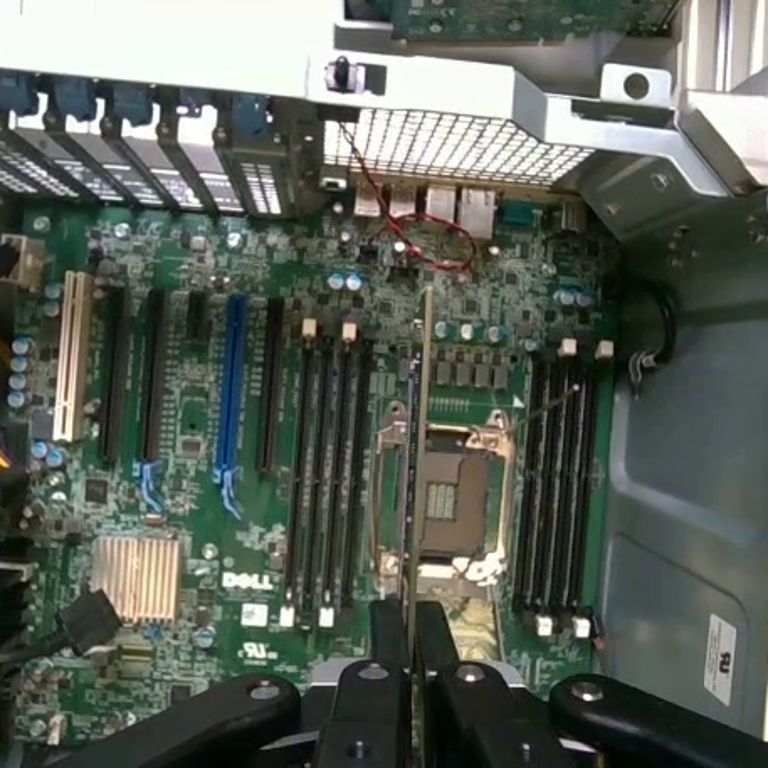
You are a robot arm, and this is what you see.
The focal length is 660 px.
1. After spinning the image half a turn, is the motherboard at x=237, y=390 on the right-hand side?
yes
2. In photo terms, if a rope tied to the heatsink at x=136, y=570 is pulled leftwards, does the heatsink move away from the centre or toward the centre?
away from the centre
